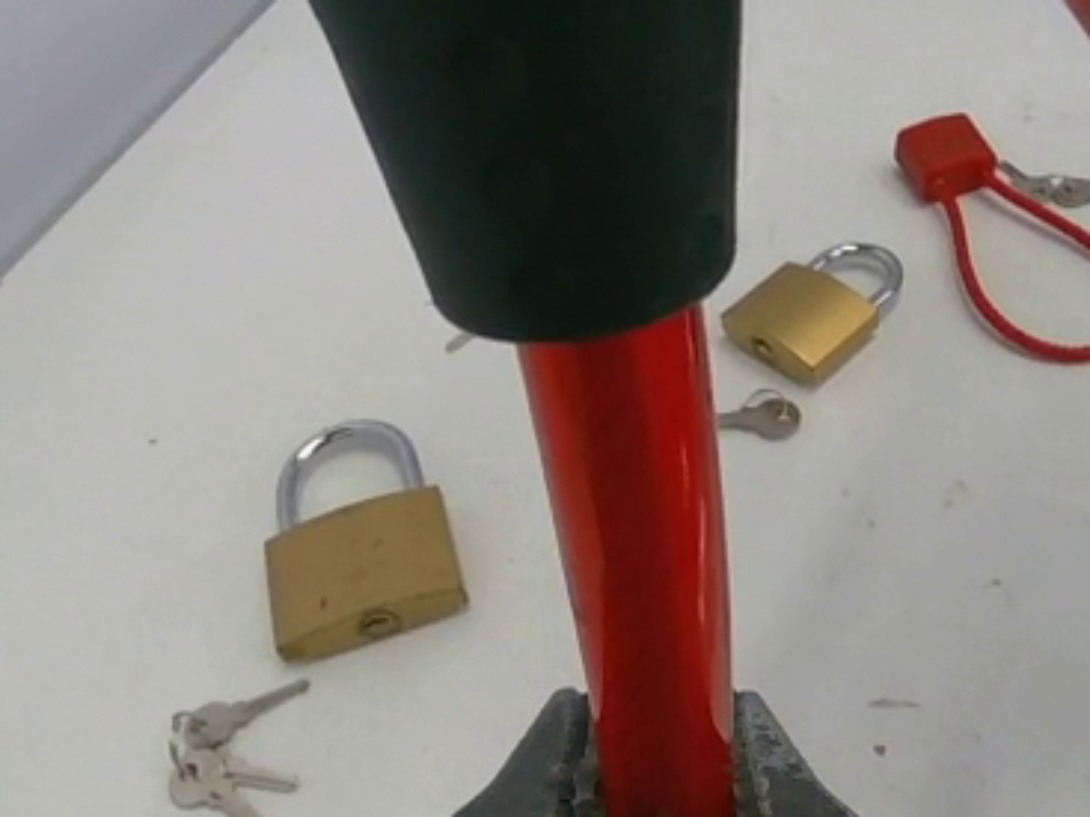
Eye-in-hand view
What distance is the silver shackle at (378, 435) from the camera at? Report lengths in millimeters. About 454 millimeters.
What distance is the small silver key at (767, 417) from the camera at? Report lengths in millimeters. About 437 millimeters.
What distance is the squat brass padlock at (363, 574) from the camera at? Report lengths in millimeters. About 402 millimeters.
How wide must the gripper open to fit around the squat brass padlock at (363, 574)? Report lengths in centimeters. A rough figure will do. About 7 centimeters.
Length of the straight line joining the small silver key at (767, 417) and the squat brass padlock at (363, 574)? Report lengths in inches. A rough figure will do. About 6 inches.
